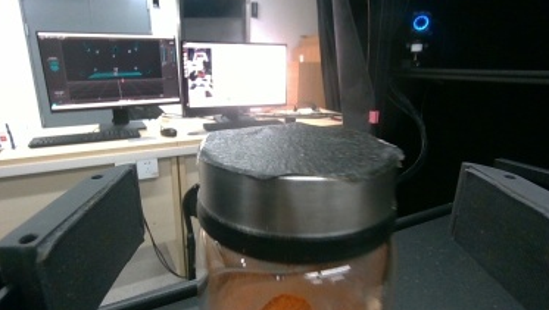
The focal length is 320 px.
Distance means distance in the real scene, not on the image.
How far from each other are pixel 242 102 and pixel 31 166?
103.2cm

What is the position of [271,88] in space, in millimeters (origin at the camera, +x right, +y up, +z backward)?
(-19, 383, -1850)

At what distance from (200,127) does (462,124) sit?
1.20m

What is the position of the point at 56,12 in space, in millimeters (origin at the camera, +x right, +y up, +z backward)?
(-1696, 1112, -2406)

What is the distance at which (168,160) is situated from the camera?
1.40 meters

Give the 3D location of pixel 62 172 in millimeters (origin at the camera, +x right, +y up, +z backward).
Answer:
(-824, -68, -1207)

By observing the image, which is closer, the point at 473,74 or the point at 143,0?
the point at 473,74

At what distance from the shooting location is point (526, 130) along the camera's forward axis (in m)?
1.09

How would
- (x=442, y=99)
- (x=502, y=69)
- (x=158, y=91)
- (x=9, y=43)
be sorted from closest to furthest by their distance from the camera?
(x=502, y=69) < (x=442, y=99) < (x=158, y=91) < (x=9, y=43)

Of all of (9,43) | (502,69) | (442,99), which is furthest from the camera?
(9,43)

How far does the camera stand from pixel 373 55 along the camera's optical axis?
1373 millimetres

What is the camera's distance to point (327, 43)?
1.90 meters

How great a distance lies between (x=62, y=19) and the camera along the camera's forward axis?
243.0cm

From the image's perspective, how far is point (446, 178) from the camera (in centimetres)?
140.2

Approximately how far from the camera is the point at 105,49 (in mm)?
1472

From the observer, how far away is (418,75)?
131.9cm

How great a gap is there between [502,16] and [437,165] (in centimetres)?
61.9

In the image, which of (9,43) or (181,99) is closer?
(181,99)

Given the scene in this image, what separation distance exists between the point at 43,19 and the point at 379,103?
255.8 centimetres

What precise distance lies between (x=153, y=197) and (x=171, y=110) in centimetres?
62.6

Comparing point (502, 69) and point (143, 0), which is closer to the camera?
point (502, 69)

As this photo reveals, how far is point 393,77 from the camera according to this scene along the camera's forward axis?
4.628 ft

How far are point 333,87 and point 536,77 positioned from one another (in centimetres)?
111.0
